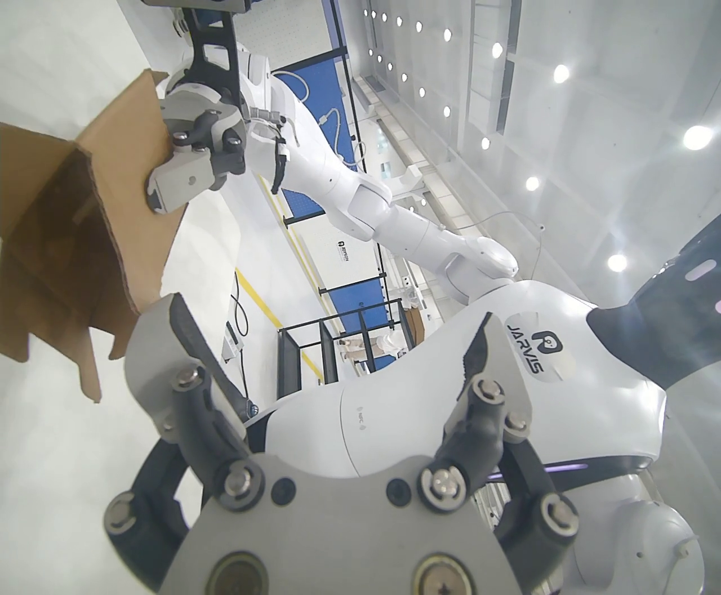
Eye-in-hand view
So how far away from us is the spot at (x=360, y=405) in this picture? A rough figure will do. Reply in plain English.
About 0.5m.
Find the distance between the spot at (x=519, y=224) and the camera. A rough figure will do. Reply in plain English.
I'd estimate 4.2m.
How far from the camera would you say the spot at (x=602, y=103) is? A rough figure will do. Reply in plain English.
2.6m, roughly.
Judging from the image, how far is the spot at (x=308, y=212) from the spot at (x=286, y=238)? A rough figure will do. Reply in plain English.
Estimated: 0.4m.
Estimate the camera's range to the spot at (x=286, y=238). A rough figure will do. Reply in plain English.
About 3.4m from the camera.
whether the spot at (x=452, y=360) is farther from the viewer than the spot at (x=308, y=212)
no
